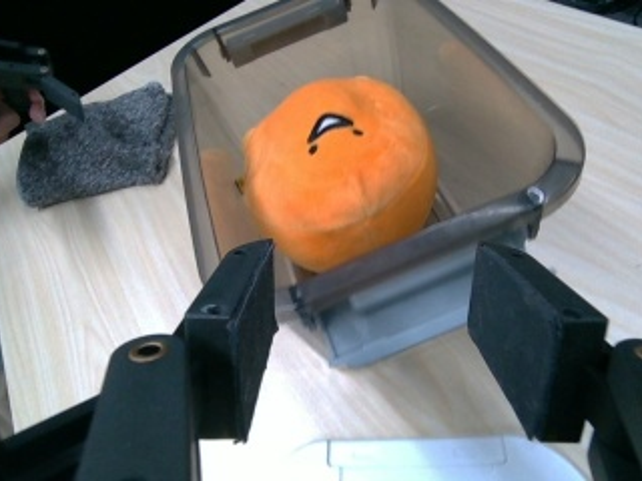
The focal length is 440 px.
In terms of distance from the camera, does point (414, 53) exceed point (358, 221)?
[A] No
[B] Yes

[B]

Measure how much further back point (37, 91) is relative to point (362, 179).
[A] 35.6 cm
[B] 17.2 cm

[B]

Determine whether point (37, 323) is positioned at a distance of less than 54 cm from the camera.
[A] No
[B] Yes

[B]

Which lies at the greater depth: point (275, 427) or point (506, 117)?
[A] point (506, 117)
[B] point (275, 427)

[B]

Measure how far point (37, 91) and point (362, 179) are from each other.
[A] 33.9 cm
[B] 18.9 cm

[A]

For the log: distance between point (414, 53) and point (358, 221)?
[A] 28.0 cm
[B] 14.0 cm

[B]

